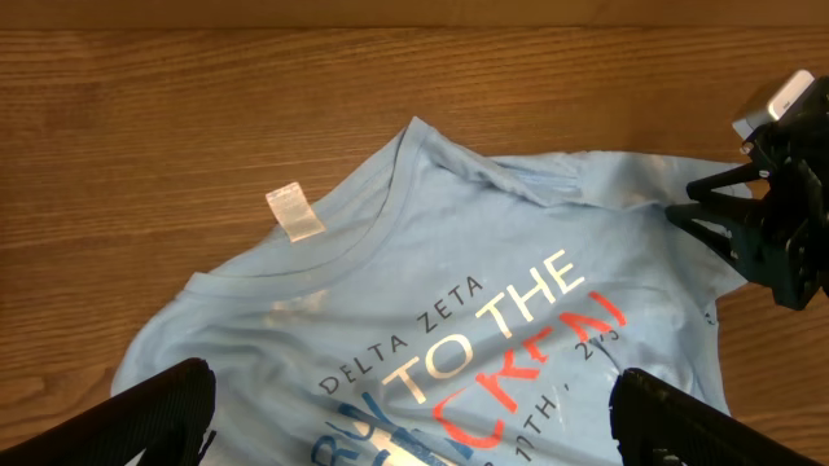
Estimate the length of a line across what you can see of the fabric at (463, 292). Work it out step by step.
True span ≈ 43.8 cm
Edges: (183, 291), (721, 294)
Span in pixels = sqrt((721 - 183)^2 + (294 - 291)^2) = 538 px
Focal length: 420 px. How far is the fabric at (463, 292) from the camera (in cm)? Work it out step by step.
Depth = focal length * true span / span in pixels = 420 * 43.8 / 538 = 34.2 cm
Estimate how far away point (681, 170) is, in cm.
39.1
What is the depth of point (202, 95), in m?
0.330
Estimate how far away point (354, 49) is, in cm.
36.1
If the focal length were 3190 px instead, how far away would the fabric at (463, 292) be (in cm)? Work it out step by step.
Depth = focal length * true span / span in pixels = 3190 * 43.8 / 538 = 259.7 cm
